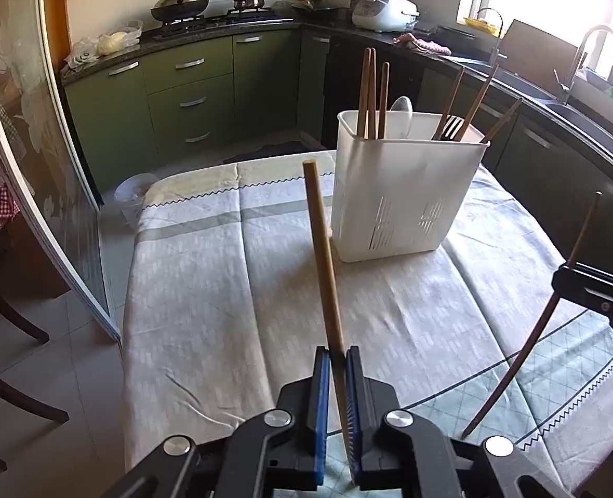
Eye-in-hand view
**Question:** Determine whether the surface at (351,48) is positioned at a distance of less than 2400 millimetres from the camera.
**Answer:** yes

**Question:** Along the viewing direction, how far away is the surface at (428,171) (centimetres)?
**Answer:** About 27.4 centimetres from the camera.

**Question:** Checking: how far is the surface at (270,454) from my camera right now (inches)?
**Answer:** Roughly 2.6 inches from the viewpoint.

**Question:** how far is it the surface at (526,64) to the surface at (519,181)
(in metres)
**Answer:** 0.684 metres or so.

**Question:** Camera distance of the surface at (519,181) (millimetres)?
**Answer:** Close to 831 millimetres.

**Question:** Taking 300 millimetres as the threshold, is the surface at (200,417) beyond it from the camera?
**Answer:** no

